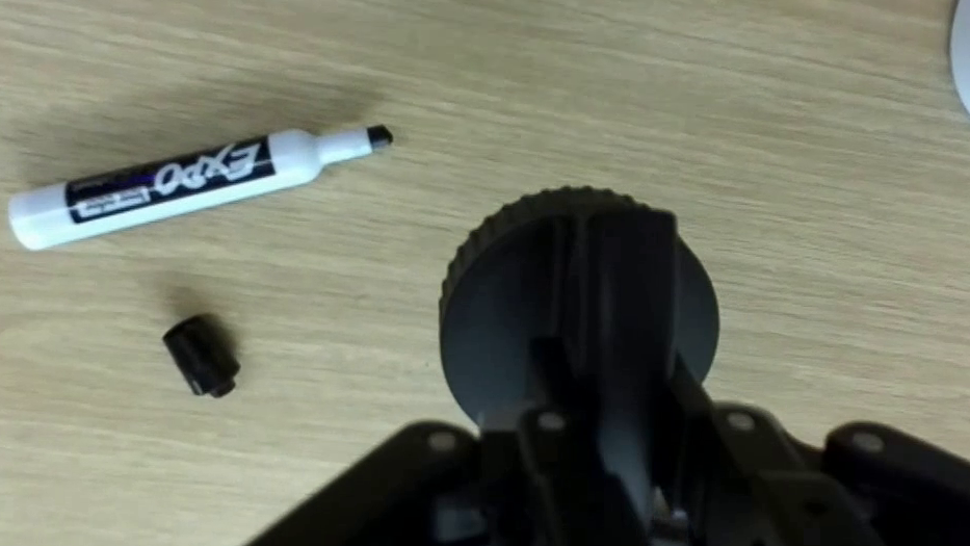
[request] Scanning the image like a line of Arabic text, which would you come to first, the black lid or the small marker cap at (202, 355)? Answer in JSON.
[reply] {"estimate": "the black lid"}
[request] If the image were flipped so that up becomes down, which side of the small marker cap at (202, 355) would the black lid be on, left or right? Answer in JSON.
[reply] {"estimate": "right"}
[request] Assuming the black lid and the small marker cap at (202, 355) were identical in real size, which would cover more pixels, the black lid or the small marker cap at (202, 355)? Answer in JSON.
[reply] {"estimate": "the black lid"}
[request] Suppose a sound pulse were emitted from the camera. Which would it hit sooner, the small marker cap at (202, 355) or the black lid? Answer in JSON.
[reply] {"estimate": "the black lid"}
